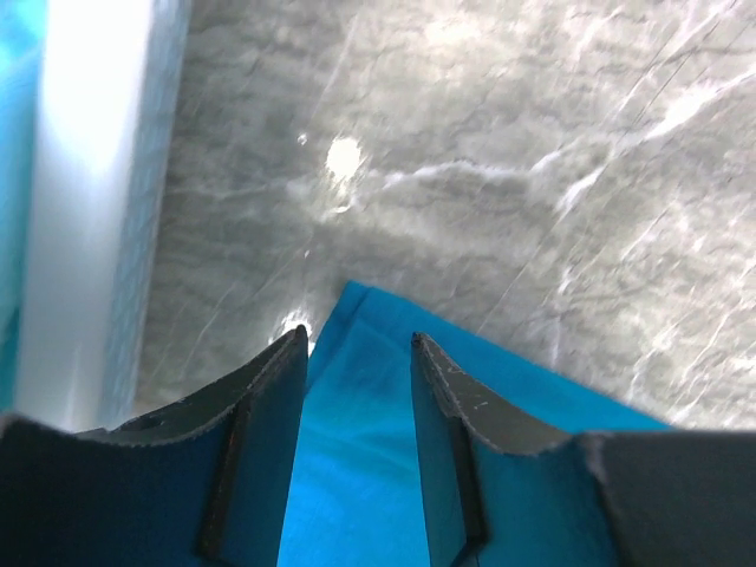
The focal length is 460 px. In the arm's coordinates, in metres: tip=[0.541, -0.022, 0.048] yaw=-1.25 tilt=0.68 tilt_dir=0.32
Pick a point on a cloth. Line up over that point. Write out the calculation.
Cloth: at (356, 499)
Going straight down, the gripper lands at: (362, 315)
Error right in the picture ≈ -0.002 m
Error up in the picture ≈ -0.083 m
Picture right, in the arm's axes = (cos(yaw), sin(yaw)) = (cos(-1.25), sin(-1.25)) = (0.315, -0.949)
Picture up, in the arm's axes = (-sin(yaw), cos(yaw)) = (0.949, 0.315)
Move = error right · picture right + error up · picture up = -0.002 · (0.315, -0.949) + (-0.083) · (0.949, 0.315) = (-0.079, -0.024) m
Target = tip + move = (0.541, -0.022) + (-0.079, -0.024) = (0.462, -0.046) m
Distance to move = √((-0.079)² + (-0.024)²) = 0.083 m
Lined up already (within 0.02 m)? 0.083 ≥ 0.02, so no
